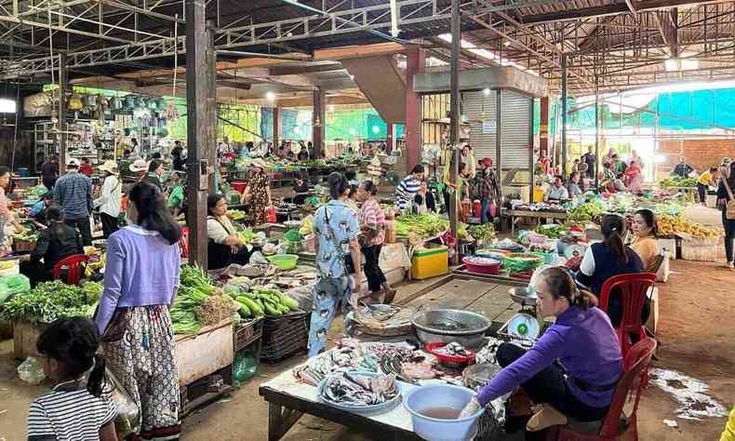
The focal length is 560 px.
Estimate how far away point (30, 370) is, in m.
4.859
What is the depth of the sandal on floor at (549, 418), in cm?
308.6
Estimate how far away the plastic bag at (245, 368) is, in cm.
495.3
